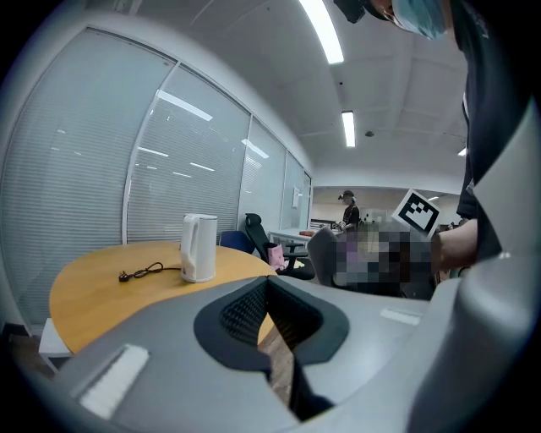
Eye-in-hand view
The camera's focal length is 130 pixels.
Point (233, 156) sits 4.4 feet from the camera.
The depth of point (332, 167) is 12.7 feet.
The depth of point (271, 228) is 7.0 feet.
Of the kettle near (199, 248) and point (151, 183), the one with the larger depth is point (151, 183).
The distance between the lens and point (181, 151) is 2.9 feet.
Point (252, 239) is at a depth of 4.3 feet.
